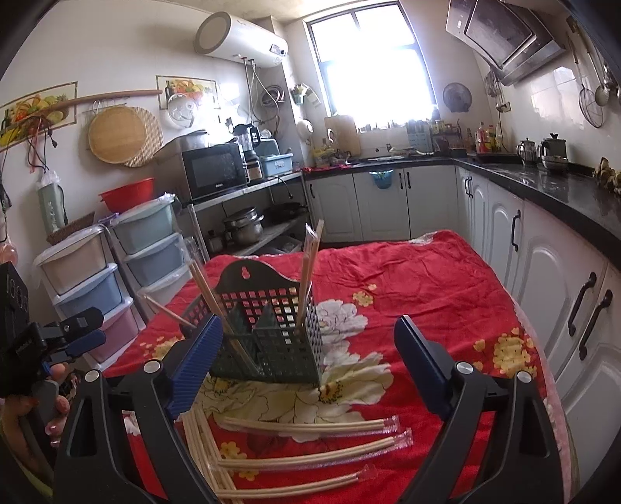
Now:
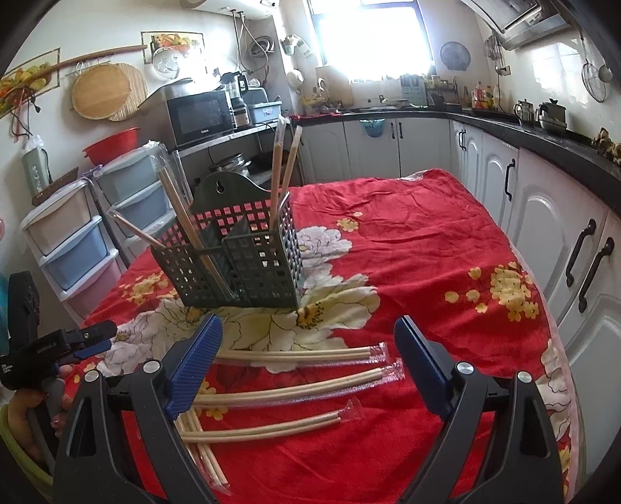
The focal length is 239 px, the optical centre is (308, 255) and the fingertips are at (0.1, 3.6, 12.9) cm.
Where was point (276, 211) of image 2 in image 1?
[303, 308]
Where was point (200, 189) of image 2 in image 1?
[226, 271]
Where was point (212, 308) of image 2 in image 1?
[239, 381]
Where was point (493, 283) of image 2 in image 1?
[496, 353]
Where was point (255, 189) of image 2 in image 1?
[280, 279]
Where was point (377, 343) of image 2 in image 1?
[390, 416]
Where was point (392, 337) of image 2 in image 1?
[403, 409]
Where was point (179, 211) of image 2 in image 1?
[204, 291]
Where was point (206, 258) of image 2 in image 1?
[235, 341]
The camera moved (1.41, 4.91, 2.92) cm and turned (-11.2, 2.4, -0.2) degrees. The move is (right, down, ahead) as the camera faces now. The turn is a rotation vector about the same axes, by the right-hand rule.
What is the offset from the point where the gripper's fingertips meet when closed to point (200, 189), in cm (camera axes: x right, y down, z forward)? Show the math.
Same point in image 1: (226, 271)
Lens distortion: too large to triangulate
Depth by eye ≈ 28.6 cm
Right of the camera ≈ -14.3 cm
Down from the camera ≈ -8.8 cm
From the fingertips = (right, down, depth) − fingertips = (-14.3, -8.8, 28.6) − (0.1, 3.6, 12.9) = (-14.4, -12.4, 15.7) cm
Between the fingers? no
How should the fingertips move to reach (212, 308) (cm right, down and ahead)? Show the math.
Same point in image 1: (239, 381)
Lens distortion: too large to triangulate
Depth by eye ≈ 29.0 cm
Right of the camera ≈ -12.5 cm
Down from the camera ≈ 7.0 cm
From the fingertips = (right, down, depth) − fingertips = (-12.5, 7.0, 29.0) − (0.1, 3.6, 12.9) = (-12.6, 3.4, 16.1) cm
Between the fingers? no
